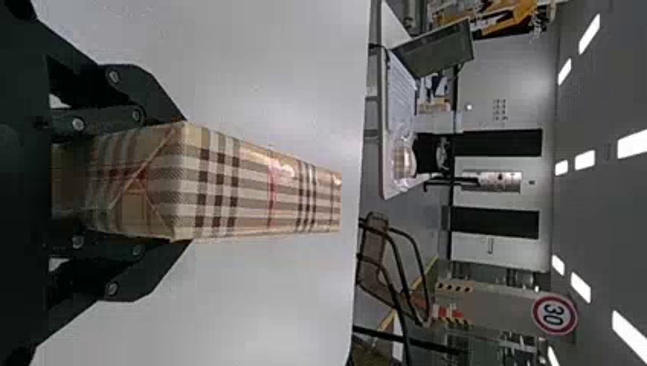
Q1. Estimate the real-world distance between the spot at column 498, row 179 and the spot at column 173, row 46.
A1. Around 1063.5 cm, point to point.

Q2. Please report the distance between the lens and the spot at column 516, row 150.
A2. About 938.7 cm.

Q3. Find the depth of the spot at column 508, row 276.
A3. The camera is 941.4 cm from the spot at column 508, row 276.

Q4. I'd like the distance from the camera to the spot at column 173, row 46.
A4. The depth is 19.6 cm.

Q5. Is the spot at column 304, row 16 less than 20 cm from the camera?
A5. no

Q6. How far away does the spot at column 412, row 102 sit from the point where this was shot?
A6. 131.3 cm or so.

